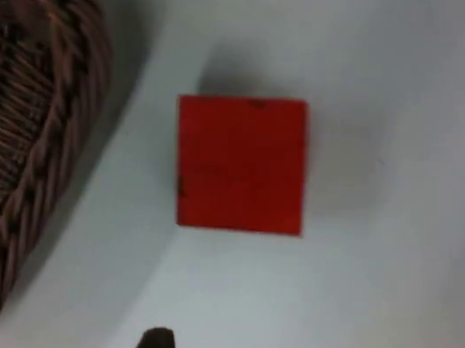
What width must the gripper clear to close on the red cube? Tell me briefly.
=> 46 millimeters, roughly.
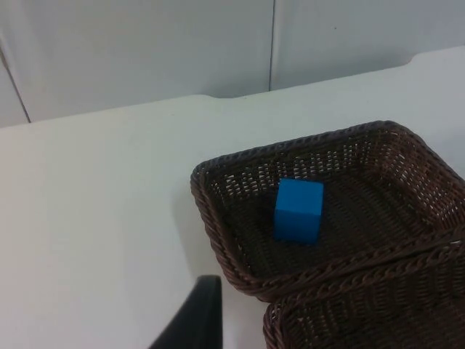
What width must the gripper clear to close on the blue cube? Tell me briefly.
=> 48 millimeters, roughly.
